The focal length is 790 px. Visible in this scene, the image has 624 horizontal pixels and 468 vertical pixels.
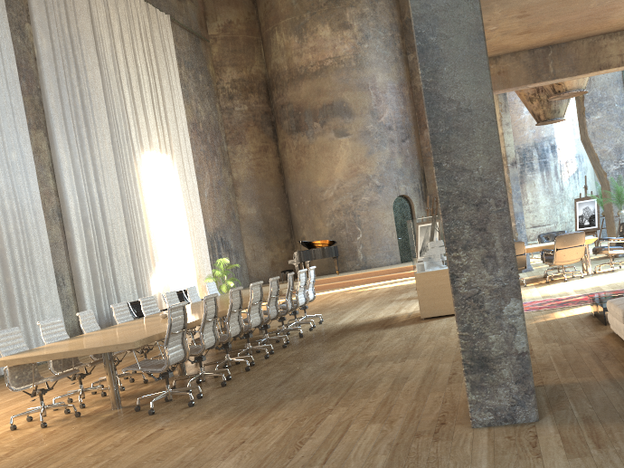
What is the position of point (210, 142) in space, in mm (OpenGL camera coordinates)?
(-3287, 2931, -26242)

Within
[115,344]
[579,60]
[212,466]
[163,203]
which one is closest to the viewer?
[212,466]

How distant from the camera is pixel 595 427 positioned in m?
4.76

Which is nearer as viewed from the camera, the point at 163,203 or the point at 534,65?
the point at 534,65

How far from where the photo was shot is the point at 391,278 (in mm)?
24015

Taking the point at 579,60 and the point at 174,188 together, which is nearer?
the point at 579,60

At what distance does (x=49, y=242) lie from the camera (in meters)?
15.8

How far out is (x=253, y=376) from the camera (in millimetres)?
9133

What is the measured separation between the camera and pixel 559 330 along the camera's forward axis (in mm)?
8825

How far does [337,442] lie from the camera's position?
17.8 ft

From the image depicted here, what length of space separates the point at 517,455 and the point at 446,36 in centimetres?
267

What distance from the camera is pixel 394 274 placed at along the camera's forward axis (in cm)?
2398

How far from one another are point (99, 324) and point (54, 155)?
3.60 metres

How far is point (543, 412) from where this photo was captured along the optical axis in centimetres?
534

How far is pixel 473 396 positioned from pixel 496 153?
5.28 ft

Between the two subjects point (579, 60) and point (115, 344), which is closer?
point (115, 344)

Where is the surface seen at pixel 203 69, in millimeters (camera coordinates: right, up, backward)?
(-3562, 5361, -26784)

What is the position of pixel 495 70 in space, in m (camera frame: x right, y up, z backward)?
(2.87, 2.55, -12.62)

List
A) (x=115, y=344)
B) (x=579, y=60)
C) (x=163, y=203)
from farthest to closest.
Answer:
(x=163, y=203) > (x=579, y=60) > (x=115, y=344)

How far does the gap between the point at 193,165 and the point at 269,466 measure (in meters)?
19.4

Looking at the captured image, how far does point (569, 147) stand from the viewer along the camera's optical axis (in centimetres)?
2581

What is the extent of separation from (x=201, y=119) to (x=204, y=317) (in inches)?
702

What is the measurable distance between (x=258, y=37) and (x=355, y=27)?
4.02 meters
